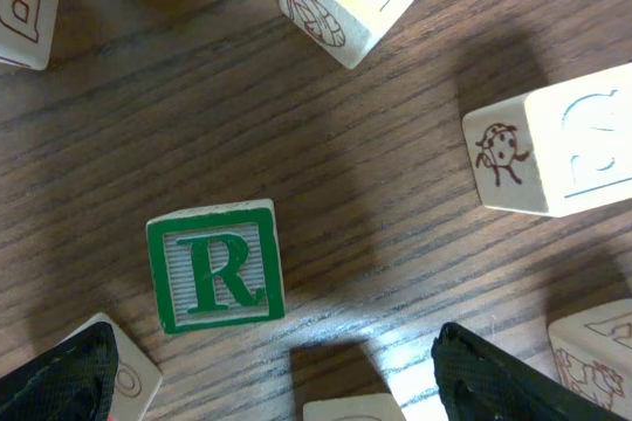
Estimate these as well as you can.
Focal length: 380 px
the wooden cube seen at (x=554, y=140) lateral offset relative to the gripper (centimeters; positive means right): 6.6
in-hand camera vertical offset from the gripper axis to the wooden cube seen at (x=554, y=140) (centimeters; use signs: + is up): 4.9
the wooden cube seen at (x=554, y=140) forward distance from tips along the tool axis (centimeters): 1.4
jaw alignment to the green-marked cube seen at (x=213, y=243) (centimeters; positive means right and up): (-1.3, 2.6)
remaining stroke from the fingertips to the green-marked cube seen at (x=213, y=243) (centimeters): 0.5
